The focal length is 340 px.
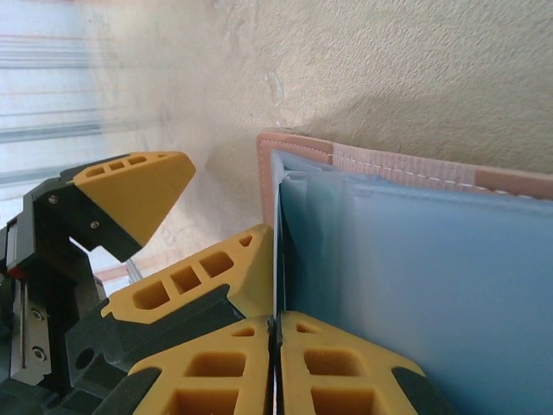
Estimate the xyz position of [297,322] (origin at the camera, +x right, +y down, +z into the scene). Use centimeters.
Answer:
(0.6, 2.9, 8.3)

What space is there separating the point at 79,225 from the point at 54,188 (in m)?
0.02

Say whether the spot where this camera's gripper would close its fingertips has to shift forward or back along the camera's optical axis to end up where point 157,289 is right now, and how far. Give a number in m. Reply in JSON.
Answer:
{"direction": "forward", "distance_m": 0.018}

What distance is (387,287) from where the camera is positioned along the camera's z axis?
0.290 feet

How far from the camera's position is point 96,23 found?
1.352 feet

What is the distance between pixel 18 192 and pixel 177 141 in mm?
518

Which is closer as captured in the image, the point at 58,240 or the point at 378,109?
the point at 378,109

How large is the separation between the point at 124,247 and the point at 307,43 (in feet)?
0.54

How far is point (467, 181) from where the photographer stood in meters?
0.07

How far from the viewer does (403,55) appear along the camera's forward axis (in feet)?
0.27

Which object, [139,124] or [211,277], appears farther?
[139,124]

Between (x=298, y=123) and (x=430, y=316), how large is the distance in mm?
76

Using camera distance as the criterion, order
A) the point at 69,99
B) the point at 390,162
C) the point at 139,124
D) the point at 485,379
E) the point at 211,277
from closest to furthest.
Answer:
the point at 485,379 → the point at 390,162 → the point at 211,277 → the point at 139,124 → the point at 69,99

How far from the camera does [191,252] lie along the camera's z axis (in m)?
0.28

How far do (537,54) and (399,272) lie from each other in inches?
2.07

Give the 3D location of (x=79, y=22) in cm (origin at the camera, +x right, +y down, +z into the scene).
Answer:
(-30.0, -28.1, 51.9)

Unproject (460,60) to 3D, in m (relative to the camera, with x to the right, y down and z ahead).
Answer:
(0.039, -0.030, 0.071)

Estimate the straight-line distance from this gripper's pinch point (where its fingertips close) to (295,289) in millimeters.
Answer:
30

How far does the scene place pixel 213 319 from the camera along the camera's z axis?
0.10 meters

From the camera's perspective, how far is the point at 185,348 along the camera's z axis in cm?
7.0

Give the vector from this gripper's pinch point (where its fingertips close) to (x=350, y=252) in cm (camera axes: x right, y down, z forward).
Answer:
(2.1, -2.0, 0.6)

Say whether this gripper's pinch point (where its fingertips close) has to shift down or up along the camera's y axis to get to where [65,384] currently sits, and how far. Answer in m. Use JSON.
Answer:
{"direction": "down", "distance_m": 0.027}

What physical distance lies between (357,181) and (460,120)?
2.9 centimetres

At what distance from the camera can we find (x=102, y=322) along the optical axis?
101mm

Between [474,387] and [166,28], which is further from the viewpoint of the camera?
[166,28]

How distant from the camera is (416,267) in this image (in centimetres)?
8.1

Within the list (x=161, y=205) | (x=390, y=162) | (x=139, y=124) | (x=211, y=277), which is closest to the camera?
(x=390, y=162)
